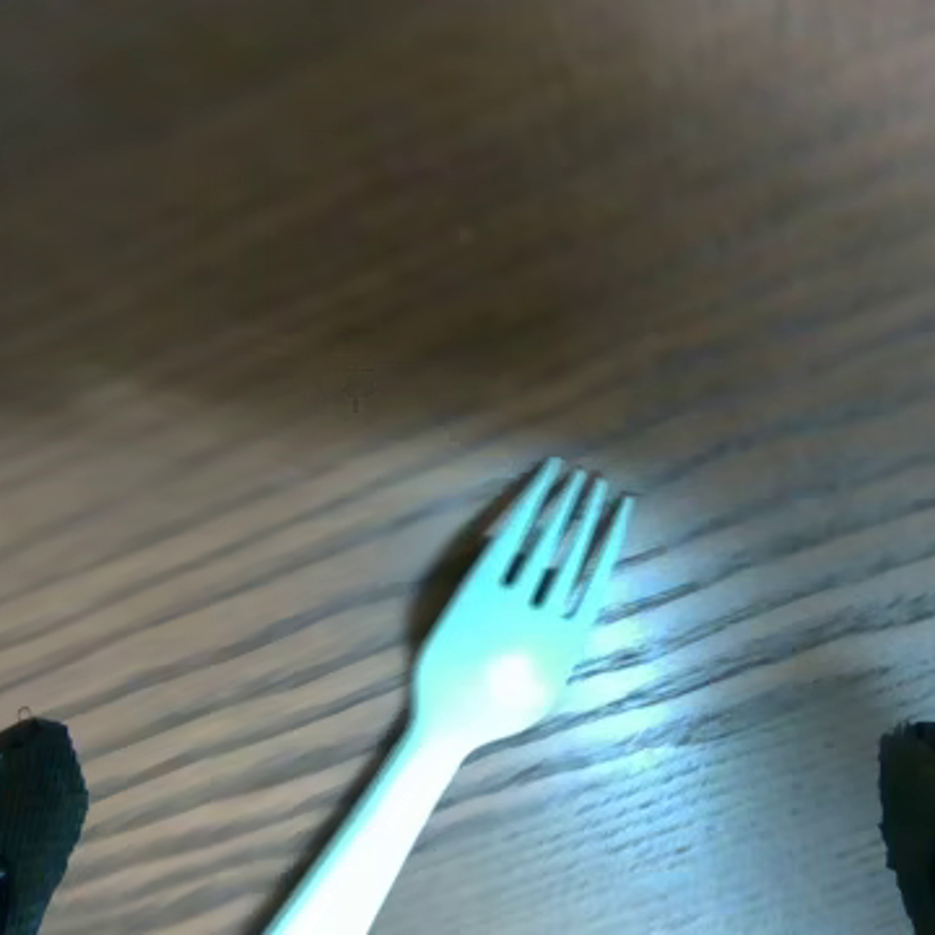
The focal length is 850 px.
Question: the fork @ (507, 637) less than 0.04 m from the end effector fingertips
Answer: Nope.

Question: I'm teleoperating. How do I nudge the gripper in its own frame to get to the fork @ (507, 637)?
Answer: Right: 0.009 m / down: 0.024 m / forward: 0.056 m.

